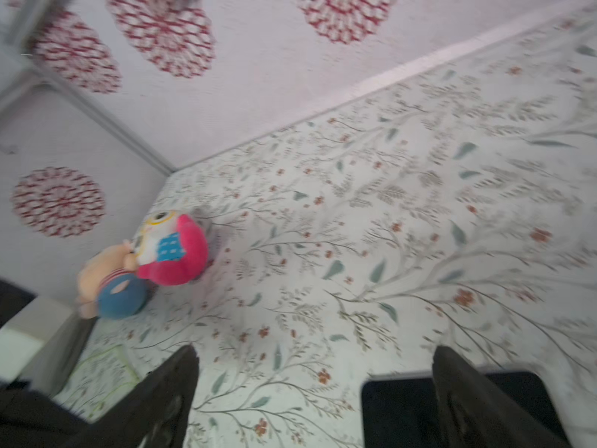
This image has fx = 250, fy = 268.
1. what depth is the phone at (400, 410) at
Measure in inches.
8.6 in
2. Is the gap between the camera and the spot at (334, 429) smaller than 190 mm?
no
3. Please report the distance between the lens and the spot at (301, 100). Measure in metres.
0.591 m
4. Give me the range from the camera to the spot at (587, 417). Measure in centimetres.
16.0 cm
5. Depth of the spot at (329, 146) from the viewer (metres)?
0.479 m
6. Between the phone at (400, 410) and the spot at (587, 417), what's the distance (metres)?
0.127 m
